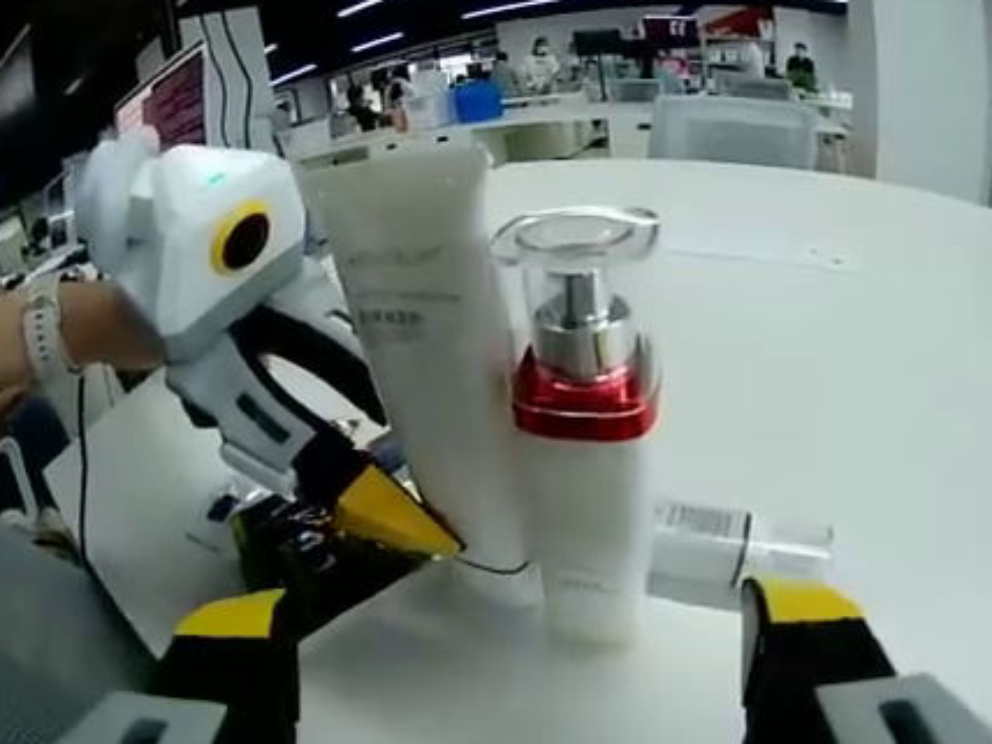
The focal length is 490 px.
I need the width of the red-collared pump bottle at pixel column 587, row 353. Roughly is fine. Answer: 0.03 meters
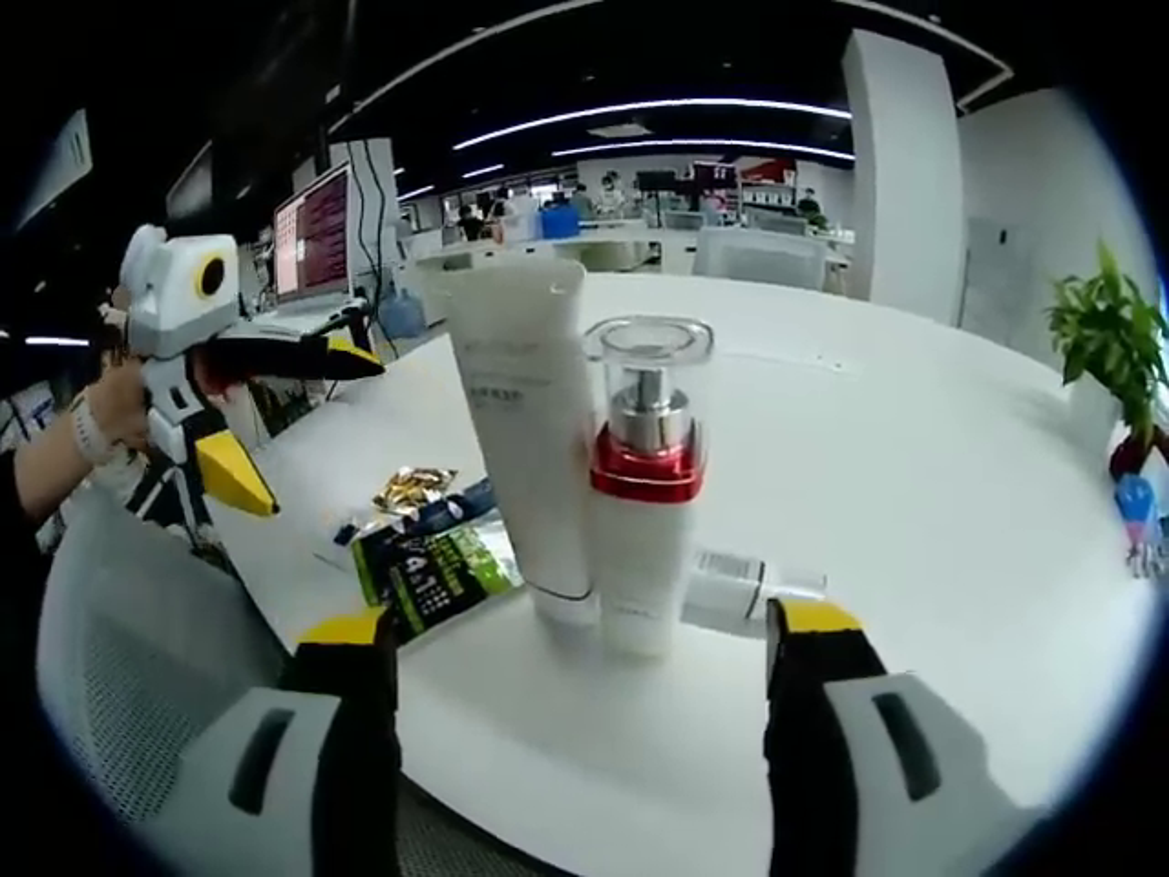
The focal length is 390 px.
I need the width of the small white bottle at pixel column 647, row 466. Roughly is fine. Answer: 0.03 meters
